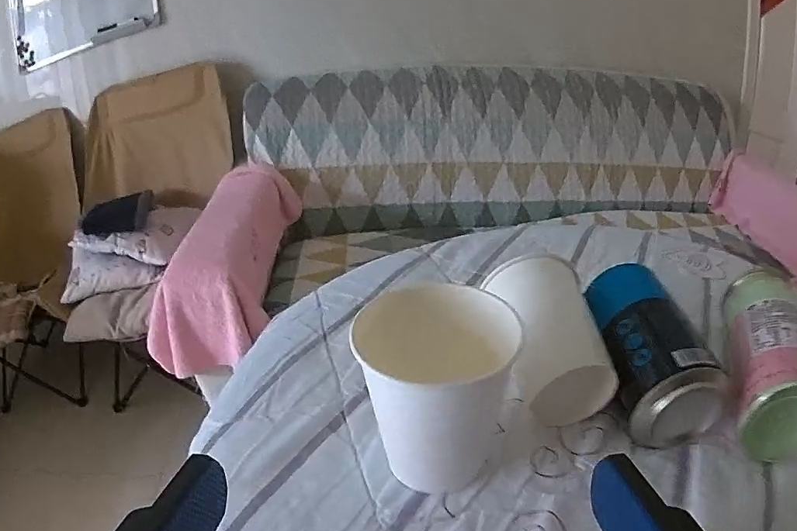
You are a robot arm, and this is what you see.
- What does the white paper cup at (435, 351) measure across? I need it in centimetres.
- Just about 6.3 cm.
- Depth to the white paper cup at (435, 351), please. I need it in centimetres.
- Its depth is about 20.4 cm.
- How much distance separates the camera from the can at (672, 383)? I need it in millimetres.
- 218 mm from the camera.
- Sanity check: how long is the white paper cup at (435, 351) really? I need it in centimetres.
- Estimated 9.6 cm.
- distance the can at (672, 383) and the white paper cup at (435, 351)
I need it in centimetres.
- Around 12.7 cm, point to point.
